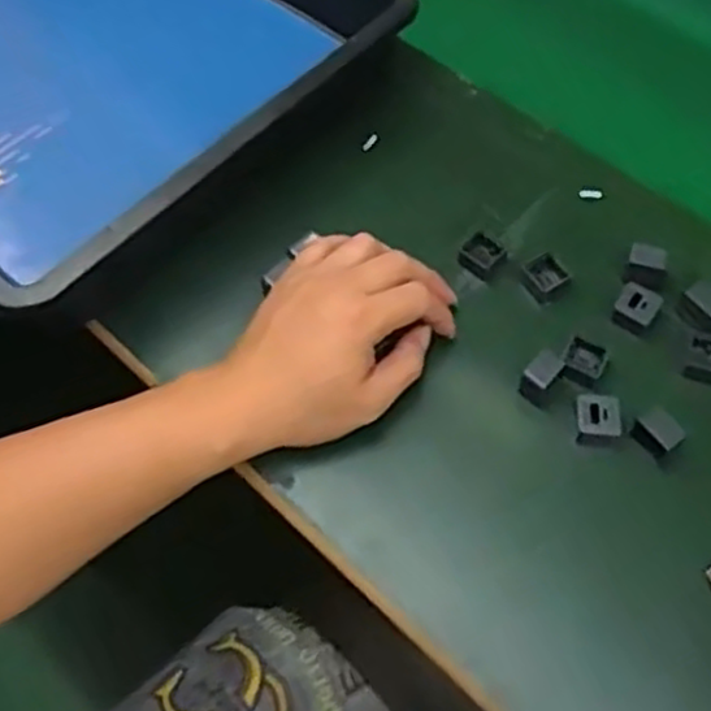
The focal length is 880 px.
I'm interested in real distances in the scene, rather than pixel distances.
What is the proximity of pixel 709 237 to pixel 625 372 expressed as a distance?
0.133 meters

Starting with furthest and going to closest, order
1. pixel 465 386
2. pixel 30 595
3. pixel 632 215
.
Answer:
pixel 632 215, pixel 465 386, pixel 30 595

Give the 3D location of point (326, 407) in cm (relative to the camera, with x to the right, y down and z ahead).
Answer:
(-1.4, 2.5, 50.1)

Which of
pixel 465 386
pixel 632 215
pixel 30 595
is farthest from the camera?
pixel 632 215

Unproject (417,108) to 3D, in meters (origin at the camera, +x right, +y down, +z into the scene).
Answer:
(0.049, -0.192, 0.654)

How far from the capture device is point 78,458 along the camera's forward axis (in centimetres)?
47.9

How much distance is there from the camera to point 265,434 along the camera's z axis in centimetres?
49.8

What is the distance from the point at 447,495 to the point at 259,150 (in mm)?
290

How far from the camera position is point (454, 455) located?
1.769ft

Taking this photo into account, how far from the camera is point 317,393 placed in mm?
495

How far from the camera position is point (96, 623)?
969 millimetres

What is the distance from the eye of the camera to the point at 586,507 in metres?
0.519

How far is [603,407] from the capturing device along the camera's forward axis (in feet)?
1.709

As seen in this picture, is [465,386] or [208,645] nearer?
[465,386]

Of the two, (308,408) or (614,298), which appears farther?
(614,298)

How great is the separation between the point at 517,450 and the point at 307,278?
0.161m

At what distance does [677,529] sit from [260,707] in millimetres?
273

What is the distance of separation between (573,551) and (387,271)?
190 millimetres

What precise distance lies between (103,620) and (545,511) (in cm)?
59.9

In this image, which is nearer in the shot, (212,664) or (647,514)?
(647,514)

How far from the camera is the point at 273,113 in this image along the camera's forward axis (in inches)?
22.17

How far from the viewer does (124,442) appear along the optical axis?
48.4cm

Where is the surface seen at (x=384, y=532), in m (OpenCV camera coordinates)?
(0.018, 0.096, 0.528)
